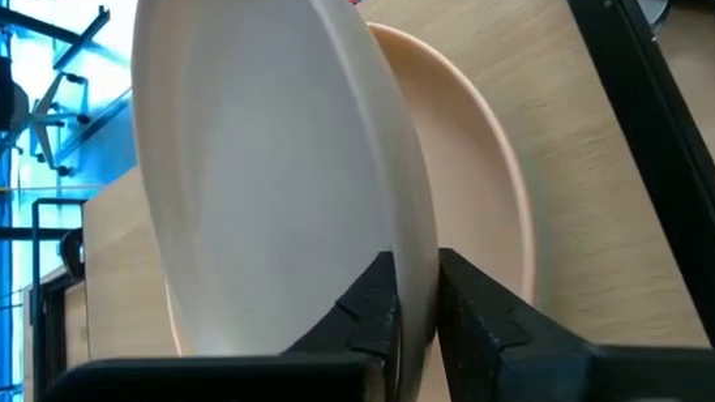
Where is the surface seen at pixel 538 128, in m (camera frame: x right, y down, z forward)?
(0.068, -0.027, 0.155)

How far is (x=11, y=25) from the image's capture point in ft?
9.733

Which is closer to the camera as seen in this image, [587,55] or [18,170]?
[587,55]

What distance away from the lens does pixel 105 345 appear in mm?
334

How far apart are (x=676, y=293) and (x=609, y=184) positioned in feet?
0.127

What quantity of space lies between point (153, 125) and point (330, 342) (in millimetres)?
182

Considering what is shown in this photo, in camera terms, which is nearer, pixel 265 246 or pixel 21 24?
pixel 265 246

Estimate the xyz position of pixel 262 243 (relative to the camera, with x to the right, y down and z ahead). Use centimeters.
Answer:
(-3.8, 1.7, 17.2)

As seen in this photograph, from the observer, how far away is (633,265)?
133 mm

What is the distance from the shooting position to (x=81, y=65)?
9.613ft

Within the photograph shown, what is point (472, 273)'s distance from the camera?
8.9cm

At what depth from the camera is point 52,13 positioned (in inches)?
126.94

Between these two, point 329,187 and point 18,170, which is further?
point 18,170

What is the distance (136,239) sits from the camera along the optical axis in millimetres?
319

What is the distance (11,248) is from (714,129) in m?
4.022

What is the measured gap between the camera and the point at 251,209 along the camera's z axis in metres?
0.175

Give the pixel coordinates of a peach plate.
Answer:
(487, 209)

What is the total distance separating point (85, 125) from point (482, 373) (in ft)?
10.804
